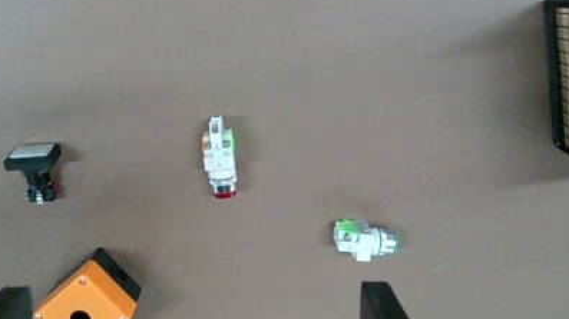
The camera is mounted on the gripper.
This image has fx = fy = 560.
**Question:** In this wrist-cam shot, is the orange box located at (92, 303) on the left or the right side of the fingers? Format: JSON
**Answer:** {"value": "left"}

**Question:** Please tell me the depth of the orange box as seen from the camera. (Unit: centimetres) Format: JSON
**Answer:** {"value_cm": 55.5}

